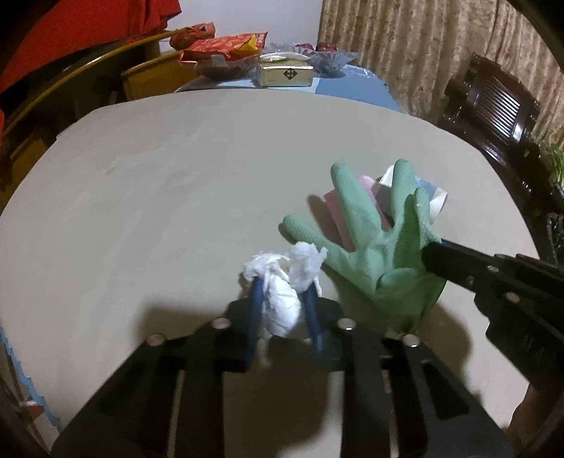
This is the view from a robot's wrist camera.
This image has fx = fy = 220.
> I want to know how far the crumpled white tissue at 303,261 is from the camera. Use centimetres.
The depth is 11.0 cm.
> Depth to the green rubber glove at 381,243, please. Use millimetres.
I'd estimate 127 mm.
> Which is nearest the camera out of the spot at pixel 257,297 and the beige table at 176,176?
Looks like the spot at pixel 257,297.
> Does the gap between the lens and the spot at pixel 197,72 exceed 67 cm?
no
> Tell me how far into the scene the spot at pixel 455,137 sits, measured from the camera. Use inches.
The spot at pixel 455,137 sits about 13.8 in away.
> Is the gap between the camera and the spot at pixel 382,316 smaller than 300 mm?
yes
